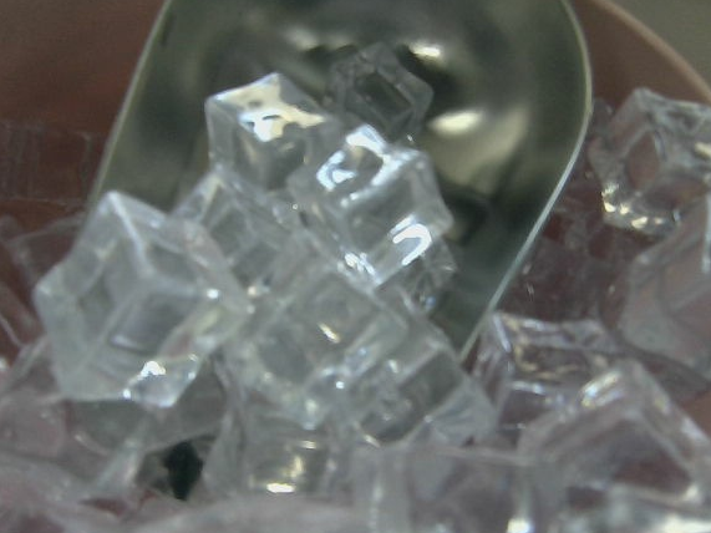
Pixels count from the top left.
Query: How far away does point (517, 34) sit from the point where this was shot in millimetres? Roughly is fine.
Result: Point (517, 34) appears at a camera distance of 162 millimetres.
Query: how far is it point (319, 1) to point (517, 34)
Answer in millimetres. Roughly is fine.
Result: Point (319, 1) and point (517, 34) sit about 57 millimetres from each other.
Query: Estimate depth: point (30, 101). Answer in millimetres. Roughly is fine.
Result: The camera is separated from point (30, 101) by 179 millimetres.
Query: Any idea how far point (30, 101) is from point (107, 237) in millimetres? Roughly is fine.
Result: From point (30, 101) to point (107, 237) it is 110 millimetres.
